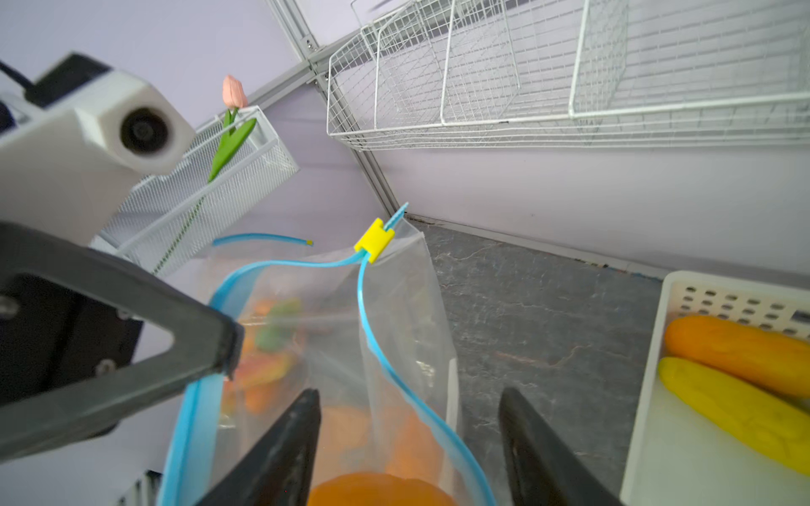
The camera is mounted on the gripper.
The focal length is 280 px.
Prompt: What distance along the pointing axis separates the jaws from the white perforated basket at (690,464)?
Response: The approach-axis offset between the TCP and the white perforated basket at (690,464) is 9.2cm.

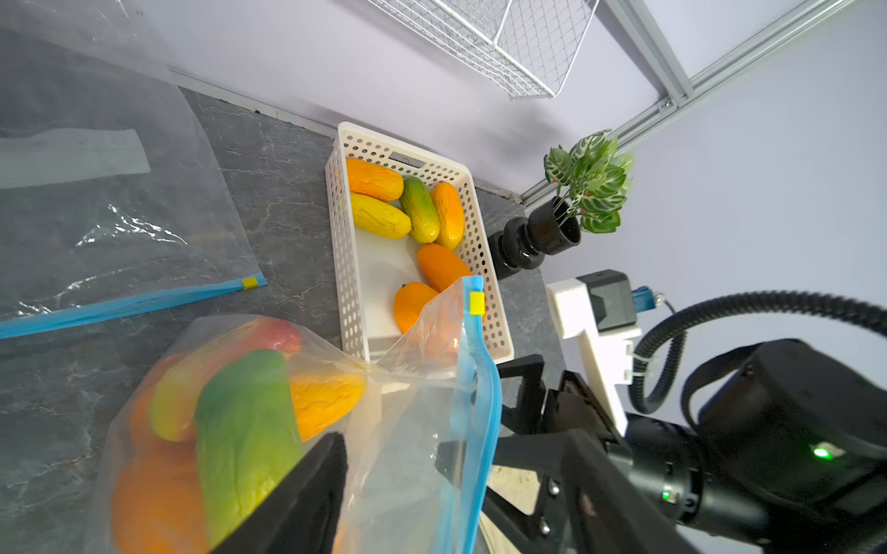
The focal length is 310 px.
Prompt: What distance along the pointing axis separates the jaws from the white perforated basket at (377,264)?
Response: The approach-axis offset between the TCP and the white perforated basket at (377,264) is 37.5cm.

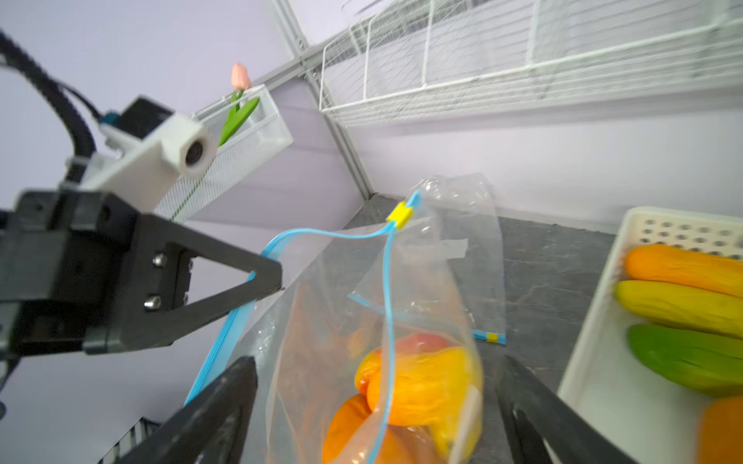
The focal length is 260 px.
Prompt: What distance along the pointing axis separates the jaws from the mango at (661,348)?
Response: The approach-axis offset between the TCP and the mango at (661,348) is 13.1cm.

